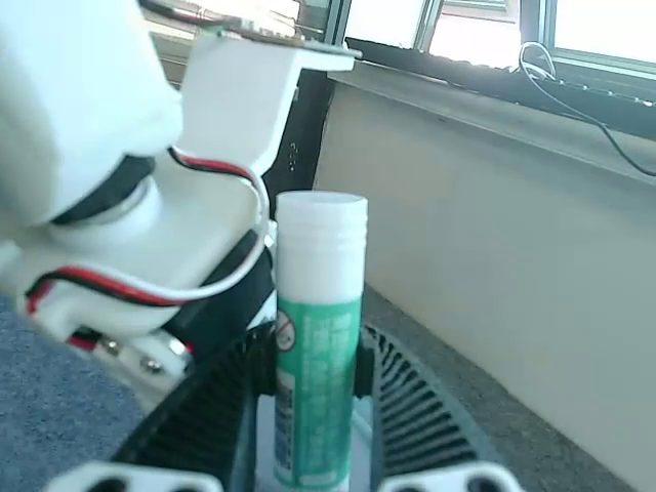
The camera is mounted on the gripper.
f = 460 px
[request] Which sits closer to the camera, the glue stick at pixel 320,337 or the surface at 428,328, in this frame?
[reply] The glue stick at pixel 320,337.
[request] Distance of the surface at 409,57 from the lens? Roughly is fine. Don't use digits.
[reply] Fifty centimetres.
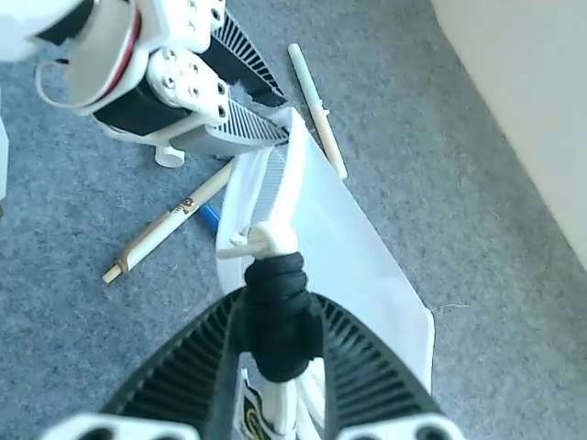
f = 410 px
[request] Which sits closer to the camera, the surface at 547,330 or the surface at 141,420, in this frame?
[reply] The surface at 141,420.
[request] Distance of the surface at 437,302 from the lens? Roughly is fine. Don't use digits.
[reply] Thirty-six centimetres.
